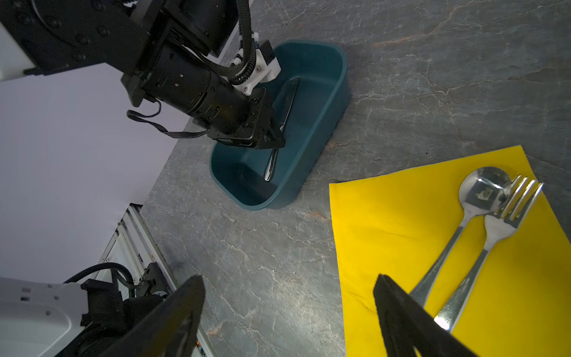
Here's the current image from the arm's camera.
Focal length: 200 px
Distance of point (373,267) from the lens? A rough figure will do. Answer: Roughly 23 cm.
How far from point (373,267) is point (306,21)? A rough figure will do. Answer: ~44 cm
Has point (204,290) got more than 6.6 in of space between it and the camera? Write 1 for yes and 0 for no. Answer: 0
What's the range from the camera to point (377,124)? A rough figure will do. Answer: Its depth is about 28 cm.
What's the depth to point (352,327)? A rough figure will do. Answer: 22 cm.
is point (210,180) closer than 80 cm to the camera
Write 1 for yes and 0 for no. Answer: 1
